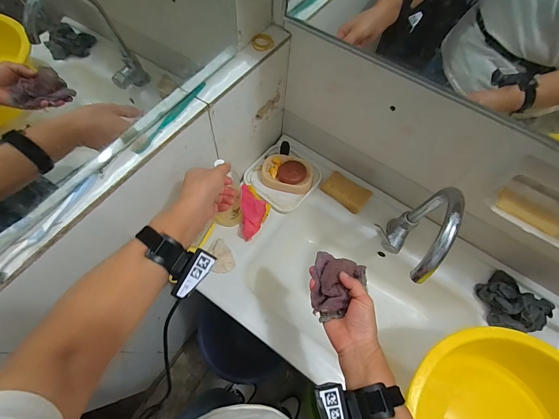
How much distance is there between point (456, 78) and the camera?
2.662ft

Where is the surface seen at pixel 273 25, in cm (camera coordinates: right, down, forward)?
(-1.2, -36.3, 57.4)

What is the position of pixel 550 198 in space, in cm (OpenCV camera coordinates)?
(46.4, -1.9, 49.8)

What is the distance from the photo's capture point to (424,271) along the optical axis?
443 millimetres

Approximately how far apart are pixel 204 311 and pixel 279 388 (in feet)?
1.52

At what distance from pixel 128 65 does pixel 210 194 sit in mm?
668

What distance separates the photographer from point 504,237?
2.433 feet

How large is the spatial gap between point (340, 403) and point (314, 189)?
1.682ft

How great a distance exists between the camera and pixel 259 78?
57.1 centimetres

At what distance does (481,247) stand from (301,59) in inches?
26.97

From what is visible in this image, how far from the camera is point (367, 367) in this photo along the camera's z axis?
0.38 metres

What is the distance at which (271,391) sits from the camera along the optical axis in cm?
122.2

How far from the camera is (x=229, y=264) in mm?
665

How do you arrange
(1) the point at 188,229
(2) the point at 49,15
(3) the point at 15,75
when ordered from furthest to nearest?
(2) the point at 49,15 → (3) the point at 15,75 → (1) the point at 188,229

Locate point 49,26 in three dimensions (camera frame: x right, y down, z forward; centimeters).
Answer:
(-78.5, -62.4, 99.4)

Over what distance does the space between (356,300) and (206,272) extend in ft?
0.72

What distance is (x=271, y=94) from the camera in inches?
26.37

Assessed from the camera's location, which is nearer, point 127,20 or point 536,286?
point 536,286

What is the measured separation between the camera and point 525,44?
65.8 cm

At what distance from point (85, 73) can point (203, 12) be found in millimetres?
529

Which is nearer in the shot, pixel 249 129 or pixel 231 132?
pixel 231 132

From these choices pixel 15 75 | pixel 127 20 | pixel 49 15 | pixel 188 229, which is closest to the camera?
pixel 188 229

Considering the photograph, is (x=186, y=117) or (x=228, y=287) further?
(x=228, y=287)
